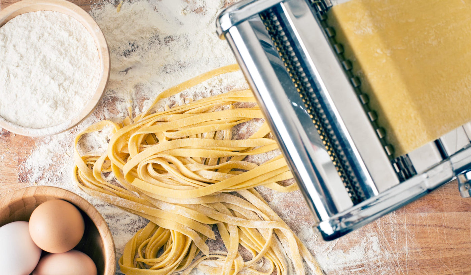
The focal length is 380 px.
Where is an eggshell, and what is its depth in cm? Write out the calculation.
Position in the image: (56, 226)
Edge pixels: (29, 222), (84, 230)
Size in pixels = √((84 - 29)² + (230 - 222)²) = 56 px
True size ≈ 4.9 cm
Distance = focal length × true size / size in pixels = 380 × 4.9 / 56 = 33.3 cm
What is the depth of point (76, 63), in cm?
39.2
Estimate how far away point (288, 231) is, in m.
0.41
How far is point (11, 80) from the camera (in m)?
0.39
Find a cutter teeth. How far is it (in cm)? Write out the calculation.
Position in the image: (313, 103)
Edge pixels: (267, 10), (359, 201)
Size in pixels = √((359 - 267)² + (201 - 10)²) = 212 px
True size ≈ 15.0 cm
Distance = focal length × true size / size in pixels = 380 × 15.0 / 212 = 26.9 cm
